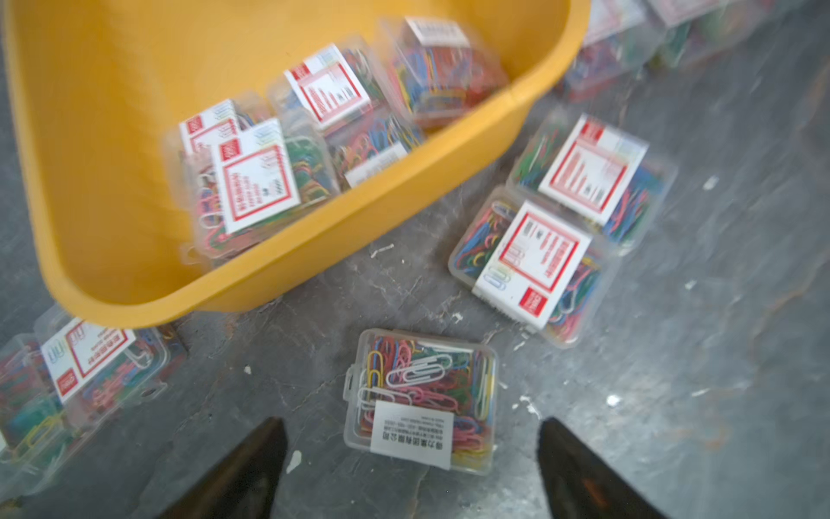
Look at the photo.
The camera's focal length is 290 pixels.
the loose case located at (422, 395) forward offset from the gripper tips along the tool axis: 0.031 m.
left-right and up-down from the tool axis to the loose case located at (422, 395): 0.004 m right, 0.023 m down.
